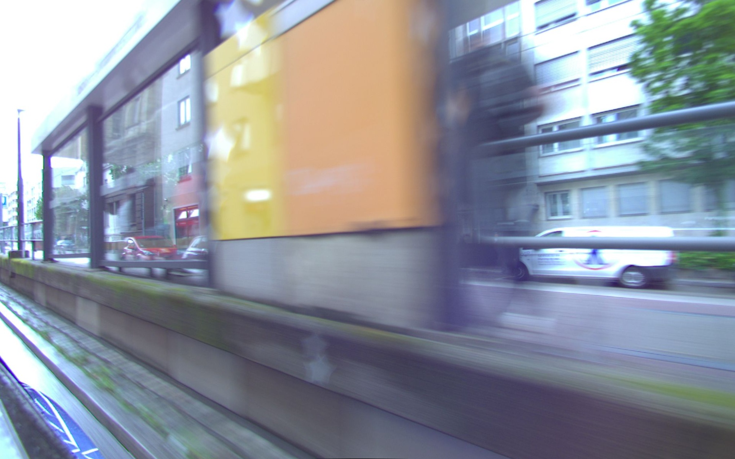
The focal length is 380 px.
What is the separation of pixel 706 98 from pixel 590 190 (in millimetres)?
432

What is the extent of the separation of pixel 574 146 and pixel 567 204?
234mm

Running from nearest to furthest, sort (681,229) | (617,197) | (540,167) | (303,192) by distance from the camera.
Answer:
(681,229), (617,197), (540,167), (303,192)

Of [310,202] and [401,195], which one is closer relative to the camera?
[401,195]

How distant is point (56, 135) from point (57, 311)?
313cm

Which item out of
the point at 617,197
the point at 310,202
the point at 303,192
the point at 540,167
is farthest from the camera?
the point at 303,192

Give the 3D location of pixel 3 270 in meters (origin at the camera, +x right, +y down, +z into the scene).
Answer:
(-10.97, 1.27, 11.70)

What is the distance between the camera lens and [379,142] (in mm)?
1947

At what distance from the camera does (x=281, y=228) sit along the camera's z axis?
2.66 m

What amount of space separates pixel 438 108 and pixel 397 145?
27 centimetres

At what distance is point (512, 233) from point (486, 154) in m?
0.41

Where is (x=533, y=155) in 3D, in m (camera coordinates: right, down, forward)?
(0.89, -0.36, 1.97)

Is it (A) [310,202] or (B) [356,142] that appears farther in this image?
(A) [310,202]

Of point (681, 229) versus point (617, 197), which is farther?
point (617, 197)

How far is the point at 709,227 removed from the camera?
125 centimetres

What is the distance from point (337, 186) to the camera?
7.64ft

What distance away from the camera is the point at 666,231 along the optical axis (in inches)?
52.1

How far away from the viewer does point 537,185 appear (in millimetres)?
1657

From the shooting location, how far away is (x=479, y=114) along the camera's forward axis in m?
2.14

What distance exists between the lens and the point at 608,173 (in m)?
1.35

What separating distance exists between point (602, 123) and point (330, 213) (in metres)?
1.45

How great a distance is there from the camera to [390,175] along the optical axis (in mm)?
1956

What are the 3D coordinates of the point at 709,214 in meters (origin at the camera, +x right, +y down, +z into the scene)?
(1.12, -0.05, 1.23)
